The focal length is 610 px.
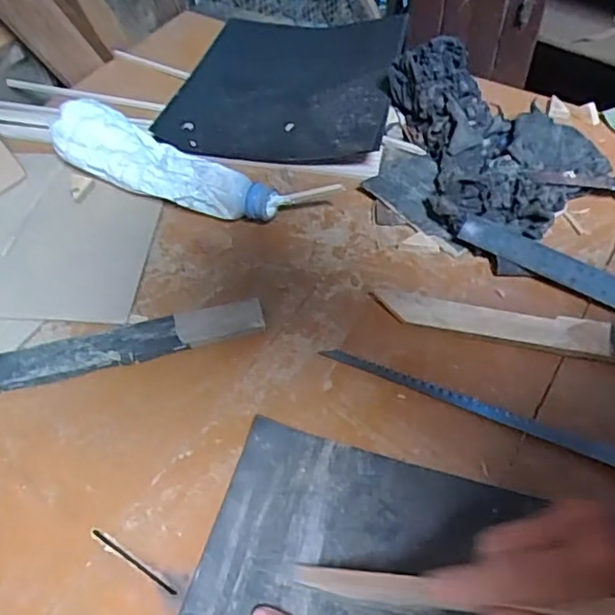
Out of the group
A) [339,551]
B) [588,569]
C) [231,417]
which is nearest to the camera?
[588,569]

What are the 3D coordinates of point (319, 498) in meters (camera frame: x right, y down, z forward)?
(0.008, 0.126, 0.403)

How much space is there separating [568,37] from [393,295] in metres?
1.097

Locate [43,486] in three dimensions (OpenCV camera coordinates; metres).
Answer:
(-0.176, 0.119, 0.407)

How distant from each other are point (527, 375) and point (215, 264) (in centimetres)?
26.9

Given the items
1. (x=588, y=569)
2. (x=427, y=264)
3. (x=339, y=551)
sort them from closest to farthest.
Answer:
(x=588, y=569) → (x=339, y=551) → (x=427, y=264)

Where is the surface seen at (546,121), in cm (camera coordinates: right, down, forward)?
(22.6, -17.6, 57.6)

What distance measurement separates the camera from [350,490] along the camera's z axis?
404 millimetres

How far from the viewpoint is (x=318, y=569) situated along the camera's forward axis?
364 millimetres

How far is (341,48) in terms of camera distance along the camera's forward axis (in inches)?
27.35

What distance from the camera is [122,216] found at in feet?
1.845

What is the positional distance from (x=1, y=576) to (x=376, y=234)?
38.1 centimetres

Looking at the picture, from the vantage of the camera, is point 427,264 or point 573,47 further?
point 573,47

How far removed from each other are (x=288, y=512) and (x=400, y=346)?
15.5cm

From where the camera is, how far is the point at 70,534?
0.392 metres

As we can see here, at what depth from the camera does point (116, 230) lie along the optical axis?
552 mm

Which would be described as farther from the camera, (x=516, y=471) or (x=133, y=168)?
(x=133, y=168)

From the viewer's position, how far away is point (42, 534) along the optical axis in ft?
1.280

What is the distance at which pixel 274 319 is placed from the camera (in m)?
0.492

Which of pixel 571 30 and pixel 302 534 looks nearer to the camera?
pixel 302 534

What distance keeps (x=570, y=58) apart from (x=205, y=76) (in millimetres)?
964

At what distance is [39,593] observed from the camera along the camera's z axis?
37.0 centimetres

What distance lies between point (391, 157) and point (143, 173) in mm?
236
